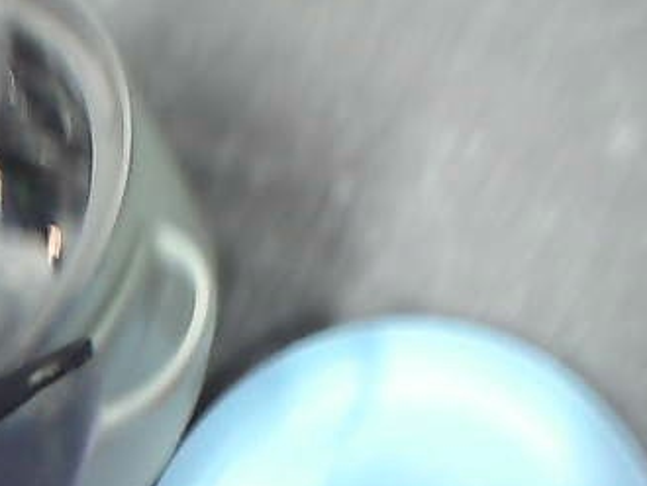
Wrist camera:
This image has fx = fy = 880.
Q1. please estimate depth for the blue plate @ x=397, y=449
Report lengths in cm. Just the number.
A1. 36.8

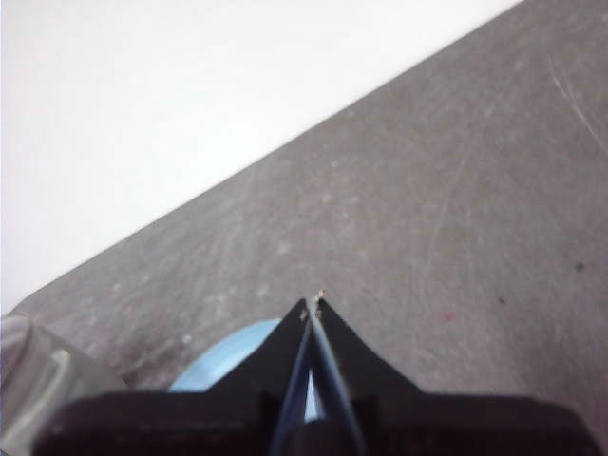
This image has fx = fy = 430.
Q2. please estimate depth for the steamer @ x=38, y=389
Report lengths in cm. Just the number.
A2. 30.6

